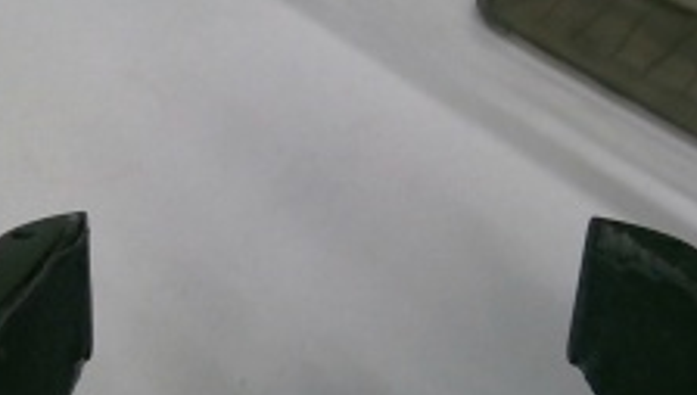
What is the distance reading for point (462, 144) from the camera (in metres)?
0.176

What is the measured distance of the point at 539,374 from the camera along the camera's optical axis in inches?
5.65

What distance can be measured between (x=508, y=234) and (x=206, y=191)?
7.2 centimetres

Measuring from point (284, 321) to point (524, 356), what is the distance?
50mm

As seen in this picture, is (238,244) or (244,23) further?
(244,23)

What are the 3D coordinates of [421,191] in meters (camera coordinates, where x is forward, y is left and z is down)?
(0.167, -0.017, -0.002)

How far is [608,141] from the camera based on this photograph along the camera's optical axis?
0.179m

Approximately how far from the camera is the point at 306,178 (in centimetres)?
16.8

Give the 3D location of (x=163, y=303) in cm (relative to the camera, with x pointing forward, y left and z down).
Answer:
(14.8, 4.2, 2.4)

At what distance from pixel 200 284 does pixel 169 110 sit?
0.175 ft

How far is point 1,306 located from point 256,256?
9.1 cm

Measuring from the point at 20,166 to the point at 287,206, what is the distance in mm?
71

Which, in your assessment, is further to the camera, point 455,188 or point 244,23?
point 244,23

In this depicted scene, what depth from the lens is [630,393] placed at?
0.090 meters

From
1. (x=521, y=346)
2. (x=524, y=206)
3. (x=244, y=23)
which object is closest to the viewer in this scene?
(x=521, y=346)

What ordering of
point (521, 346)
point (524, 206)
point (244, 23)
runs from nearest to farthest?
1. point (521, 346)
2. point (524, 206)
3. point (244, 23)

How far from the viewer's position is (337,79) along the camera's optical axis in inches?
7.34

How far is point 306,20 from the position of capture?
19.9 cm

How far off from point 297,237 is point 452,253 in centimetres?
3.6

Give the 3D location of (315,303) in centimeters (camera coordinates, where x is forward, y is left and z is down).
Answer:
(15.0, 0.8, 2.3)

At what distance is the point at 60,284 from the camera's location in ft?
0.257

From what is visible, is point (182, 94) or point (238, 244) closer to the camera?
point (238, 244)

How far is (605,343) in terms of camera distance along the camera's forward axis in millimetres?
95
